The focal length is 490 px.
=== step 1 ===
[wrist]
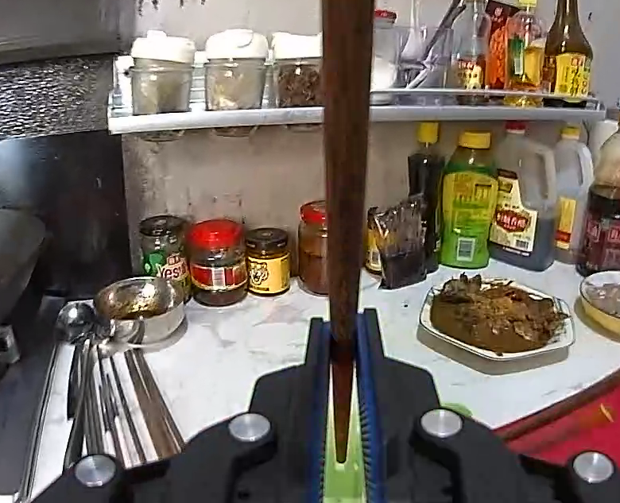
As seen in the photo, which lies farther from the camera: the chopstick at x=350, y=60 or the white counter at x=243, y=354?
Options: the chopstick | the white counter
the white counter

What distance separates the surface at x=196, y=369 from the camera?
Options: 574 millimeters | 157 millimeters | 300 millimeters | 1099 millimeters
574 millimeters

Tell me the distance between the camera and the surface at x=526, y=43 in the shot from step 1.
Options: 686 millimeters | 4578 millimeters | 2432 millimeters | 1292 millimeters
686 millimeters

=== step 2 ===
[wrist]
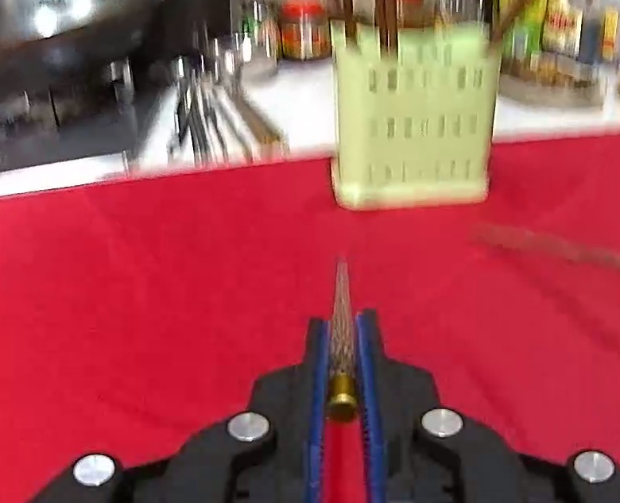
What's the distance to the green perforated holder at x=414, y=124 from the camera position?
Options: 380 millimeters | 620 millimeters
380 millimeters

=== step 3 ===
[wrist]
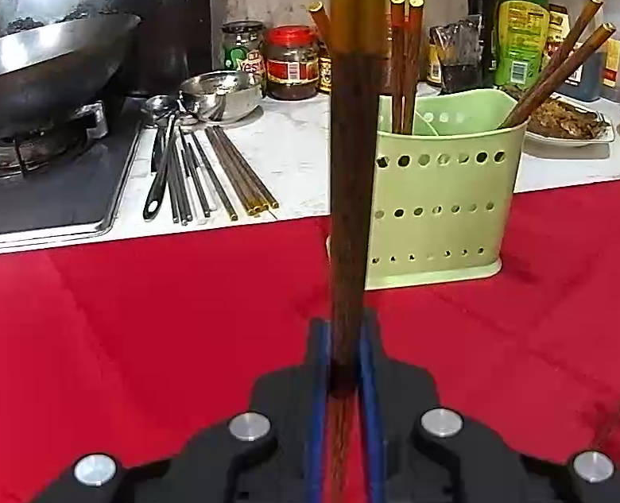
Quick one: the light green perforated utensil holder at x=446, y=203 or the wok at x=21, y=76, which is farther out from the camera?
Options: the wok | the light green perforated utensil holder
the wok

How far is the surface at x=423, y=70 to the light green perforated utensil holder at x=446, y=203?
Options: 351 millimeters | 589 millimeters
589 millimeters

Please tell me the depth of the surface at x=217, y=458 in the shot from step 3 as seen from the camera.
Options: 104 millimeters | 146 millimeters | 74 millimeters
74 millimeters

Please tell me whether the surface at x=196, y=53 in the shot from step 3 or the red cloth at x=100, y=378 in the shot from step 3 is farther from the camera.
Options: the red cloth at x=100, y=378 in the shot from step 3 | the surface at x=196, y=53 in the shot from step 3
the surface at x=196, y=53 in the shot from step 3

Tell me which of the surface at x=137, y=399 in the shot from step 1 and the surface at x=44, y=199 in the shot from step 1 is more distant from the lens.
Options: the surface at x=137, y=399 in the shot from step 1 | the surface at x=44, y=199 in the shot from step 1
the surface at x=44, y=199 in the shot from step 1

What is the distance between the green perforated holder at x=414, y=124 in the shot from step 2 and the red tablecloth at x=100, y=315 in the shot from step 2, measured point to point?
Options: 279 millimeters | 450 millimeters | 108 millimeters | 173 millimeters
279 millimeters

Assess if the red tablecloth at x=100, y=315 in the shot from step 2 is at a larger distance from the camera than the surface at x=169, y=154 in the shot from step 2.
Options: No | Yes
No

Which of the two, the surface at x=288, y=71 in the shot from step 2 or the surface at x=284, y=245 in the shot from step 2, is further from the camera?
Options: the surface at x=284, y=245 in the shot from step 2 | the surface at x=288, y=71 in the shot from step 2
the surface at x=288, y=71 in the shot from step 2

